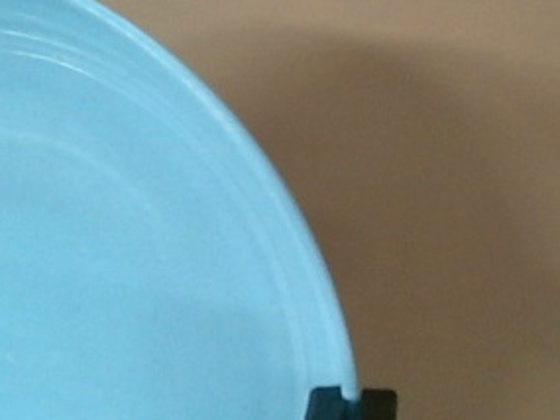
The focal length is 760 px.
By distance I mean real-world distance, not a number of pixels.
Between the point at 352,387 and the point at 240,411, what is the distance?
42 millimetres

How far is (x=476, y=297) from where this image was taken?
297 mm

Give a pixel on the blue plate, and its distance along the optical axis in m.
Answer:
(10, 295), 0.213 m

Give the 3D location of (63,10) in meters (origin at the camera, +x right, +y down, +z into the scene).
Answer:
(-0.048, -0.045, 0.179)

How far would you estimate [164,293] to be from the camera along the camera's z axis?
0.197 meters

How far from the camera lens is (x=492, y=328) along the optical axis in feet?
0.980

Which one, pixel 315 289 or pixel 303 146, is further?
pixel 303 146

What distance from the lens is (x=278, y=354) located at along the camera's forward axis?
18.7cm

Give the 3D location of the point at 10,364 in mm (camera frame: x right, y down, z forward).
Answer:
(-70, 41, 219)

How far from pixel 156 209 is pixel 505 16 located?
0.149m

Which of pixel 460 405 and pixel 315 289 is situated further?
pixel 460 405

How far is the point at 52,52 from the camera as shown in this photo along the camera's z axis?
18.6cm

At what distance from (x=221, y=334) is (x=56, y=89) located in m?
0.071

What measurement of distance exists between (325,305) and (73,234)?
6.9cm

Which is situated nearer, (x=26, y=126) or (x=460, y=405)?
(x=26, y=126)

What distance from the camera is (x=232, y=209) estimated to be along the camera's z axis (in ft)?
0.605

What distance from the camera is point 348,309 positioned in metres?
0.318

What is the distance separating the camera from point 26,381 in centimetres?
21.8
